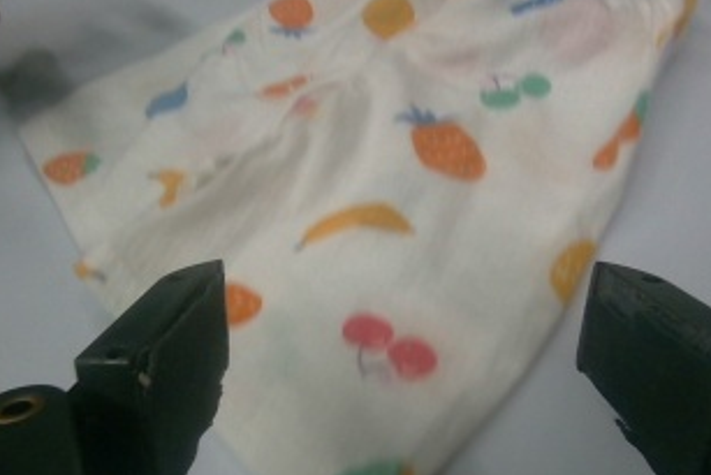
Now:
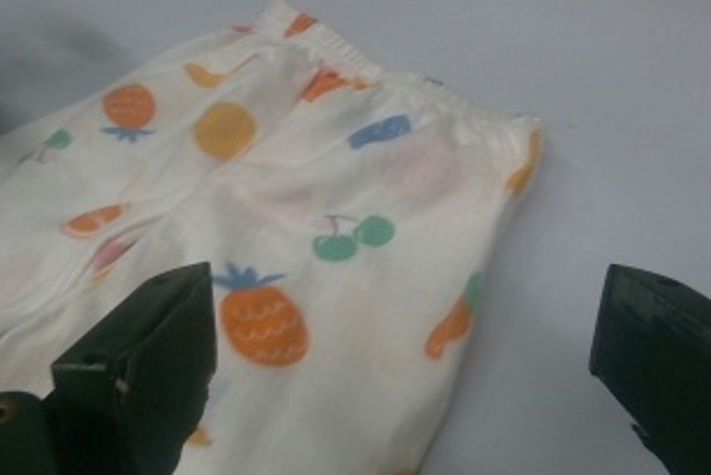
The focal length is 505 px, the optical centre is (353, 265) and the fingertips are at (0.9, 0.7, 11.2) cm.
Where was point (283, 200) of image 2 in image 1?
[450, 63]
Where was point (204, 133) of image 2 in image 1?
[372, 16]
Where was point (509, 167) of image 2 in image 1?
[660, 23]
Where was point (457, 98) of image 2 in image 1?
out of view
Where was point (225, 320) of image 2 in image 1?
[416, 145]
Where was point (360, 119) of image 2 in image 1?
out of view
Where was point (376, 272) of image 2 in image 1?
[538, 116]
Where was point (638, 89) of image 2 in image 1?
out of view
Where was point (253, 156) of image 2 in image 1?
[422, 29]
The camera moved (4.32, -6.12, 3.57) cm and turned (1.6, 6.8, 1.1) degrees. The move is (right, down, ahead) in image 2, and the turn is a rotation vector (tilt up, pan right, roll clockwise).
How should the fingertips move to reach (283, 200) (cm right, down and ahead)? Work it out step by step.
Match in image 1: (450, 63)
Lens distortion: small
Without the rotation = (450, 63) rotated by (-1.6, -6.8, -1.1) degrees = (385, 81)
Shift in y = 81 - 200 = -119 px
Pixels from centre = 81 - 265 = -184 px
Depth = (focal length * move down - pixels from centre * move ahead) / shift = (505 * (-6.12) - (-184) * 3.57) / (-119) = (-3090.6 - (-656.88)) / (-119) = -2433.72 / (-119) = 20.5 cm
Right of the camera = (x - centre x) * depth / focal length = (283 - 353) * 20.5 / 505 = -2.8 cm
Down from the camera = (y - centre y) * depth / focal length = (200 - 265) * 20.5 / 505 = -2.6 cm
From the fingertips = (right, down, depth) - fingertips = (-2.8, -2.6, 20.5) - (0.9, 0.7, 11.2) = (-3.7, -3.3, 9.3) cm
If I closed now, would that point be between the fingertips? no
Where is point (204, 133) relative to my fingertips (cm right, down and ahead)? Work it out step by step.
Match in image 1: (372, 16)
Lens distortion: small
Without the rotation = (372, 16) rotated by (-1.6, -6.8, -1.1) degrees = (307, 33)
Shift in x = 307 - 204 = 103 px
Pixels from centre = 307 - 353 = -46 px
Depth = (focal length * move right - pixels from centre * move ahead) / shift = (505 * 4.32 - (-46) * 3.57) / 103 = (2181.6 - (-164.22)) / 103 = 2345.82 / 103 = 22.8 cm
Right of the camera = (x - centre x) * depth / focal length = (204 - 353) * 22.8 / 505 = -6.7 cm
Down from the camera = (y - centre y) * depth / focal length = (133 - 265) * 22.8 / 505 = -6.0 cm
From the fingertips = (right, down, depth) - fingertips = (-6.7, -6.0, 22.8) - (0.9, 0.7, 11.2) = (-7.6, -6.7, 11.6) cm
If I closed now, would that point be between the fingertips? no
